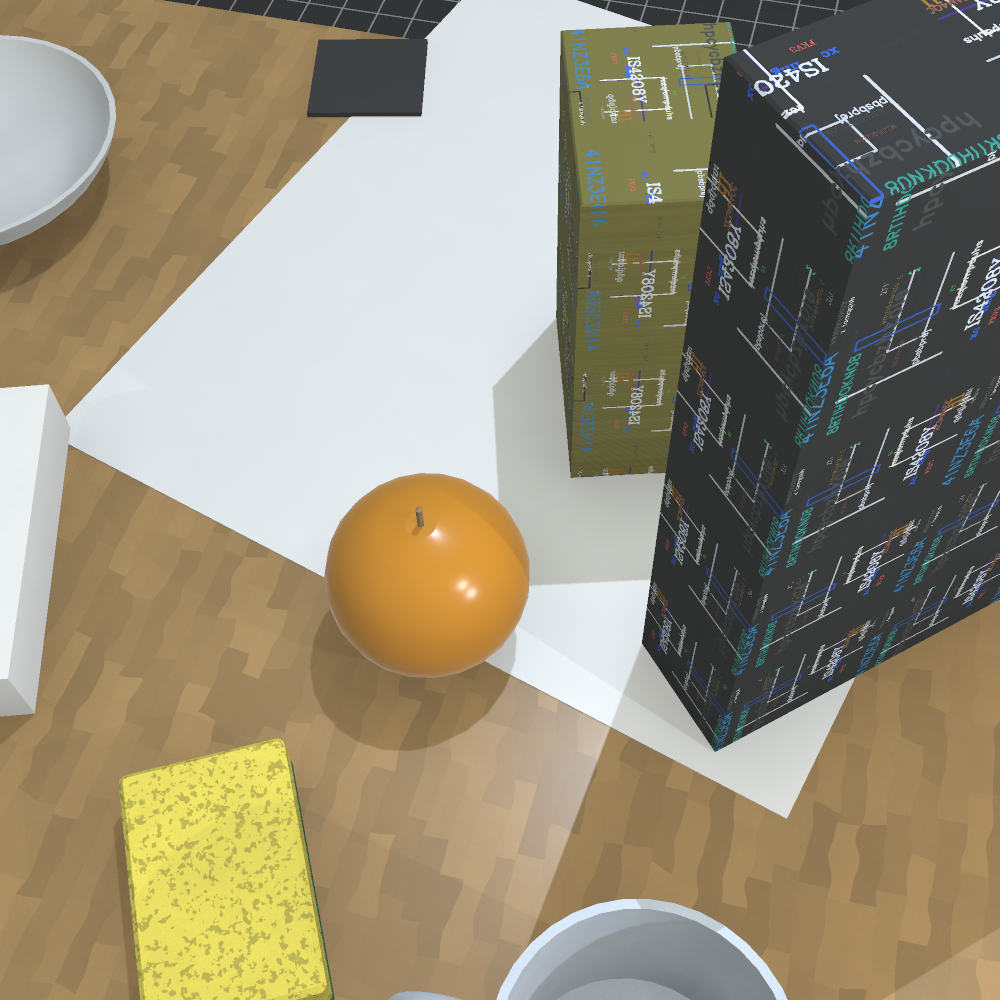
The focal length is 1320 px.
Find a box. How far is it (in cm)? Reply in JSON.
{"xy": [630, 231], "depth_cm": 46.2}
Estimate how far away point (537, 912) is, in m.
0.48
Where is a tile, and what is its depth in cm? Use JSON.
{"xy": [368, 78], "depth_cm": 73.8}
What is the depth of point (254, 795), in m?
0.48
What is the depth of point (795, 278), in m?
0.31
